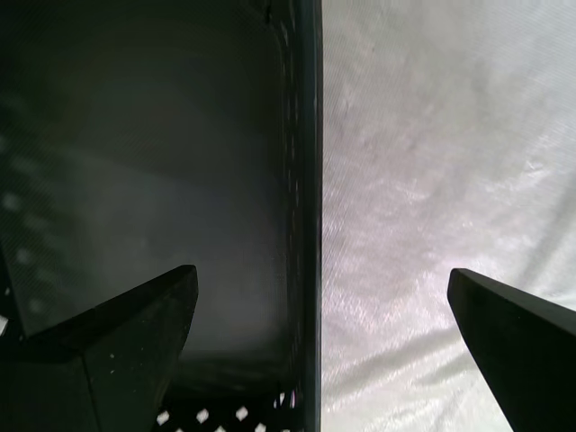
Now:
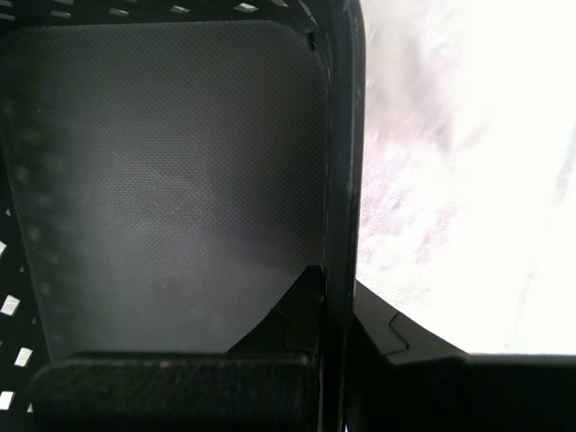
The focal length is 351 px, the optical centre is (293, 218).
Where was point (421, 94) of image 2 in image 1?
[467, 15]
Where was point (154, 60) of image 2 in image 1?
out of view
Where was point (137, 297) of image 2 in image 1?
[97, 211]
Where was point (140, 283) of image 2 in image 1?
[102, 195]
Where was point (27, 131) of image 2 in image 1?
out of view
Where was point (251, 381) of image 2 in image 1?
on the gripper
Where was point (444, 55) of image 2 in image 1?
out of view
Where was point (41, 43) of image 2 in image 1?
out of view
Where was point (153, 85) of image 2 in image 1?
out of view
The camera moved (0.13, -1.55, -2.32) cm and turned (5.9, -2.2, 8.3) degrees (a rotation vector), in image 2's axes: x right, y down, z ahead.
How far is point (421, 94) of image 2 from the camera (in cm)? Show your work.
Match in image 1: (467, 15)
Lens distortion: small
With the camera's turn undone = (467, 15) rotated by (-5.9, 2.2, -8.3) degrees = (446, 35)
Parallax in y = 35 − 94 = -59 px
Pixels from centre = 35 − 218 = -183 px
Depth = (focal length × move down − pixels from centre × move ahead) / parallax = (351 × (-1.55) − (-183) × (-2.32)) / (-59) = (-544.05 − 424.56) / (-59) = -968.61 / (-59) = 16.4 cm
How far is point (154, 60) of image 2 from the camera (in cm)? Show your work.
Match in image 1: out of view, so can't triangulate
Depth ≈ 14.4 cm
